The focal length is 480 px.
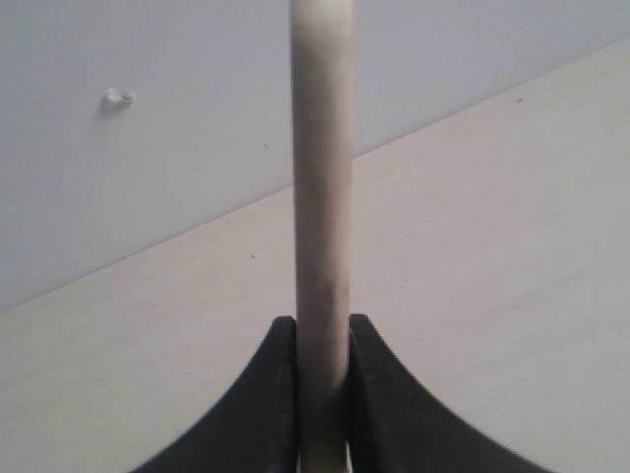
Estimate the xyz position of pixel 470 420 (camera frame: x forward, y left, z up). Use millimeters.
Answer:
(216, -69, -89)

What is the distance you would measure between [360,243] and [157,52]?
0.193 metres

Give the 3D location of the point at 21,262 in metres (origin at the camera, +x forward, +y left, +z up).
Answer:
(0.409, 0.244, -0.038)

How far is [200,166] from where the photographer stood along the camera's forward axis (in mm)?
395

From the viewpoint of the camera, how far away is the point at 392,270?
11.87 inches

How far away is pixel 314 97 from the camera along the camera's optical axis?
0.236 feet

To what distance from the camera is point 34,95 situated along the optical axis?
34.1 centimetres

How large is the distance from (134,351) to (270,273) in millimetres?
104

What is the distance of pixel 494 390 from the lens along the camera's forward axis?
8.74 inches

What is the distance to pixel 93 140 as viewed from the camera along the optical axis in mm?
366

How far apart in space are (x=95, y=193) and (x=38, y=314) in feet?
0.372

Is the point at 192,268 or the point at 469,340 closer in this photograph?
the point at 469,340

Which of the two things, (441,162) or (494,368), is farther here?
(441,162)

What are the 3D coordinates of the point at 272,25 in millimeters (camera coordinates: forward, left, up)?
(340, 29, 134)

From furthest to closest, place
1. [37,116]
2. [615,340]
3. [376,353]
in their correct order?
[37,116]
[615,340]
[376,353]

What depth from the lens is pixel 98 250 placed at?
41.9 centimetres

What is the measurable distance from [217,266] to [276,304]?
75mm

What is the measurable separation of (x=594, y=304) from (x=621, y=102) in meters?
0.184

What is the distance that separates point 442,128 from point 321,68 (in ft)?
1.165

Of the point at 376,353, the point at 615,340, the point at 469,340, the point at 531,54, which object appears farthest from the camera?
the point at 531,54

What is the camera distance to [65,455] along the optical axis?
27.9 centimetres

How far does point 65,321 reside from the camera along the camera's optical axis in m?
0.384
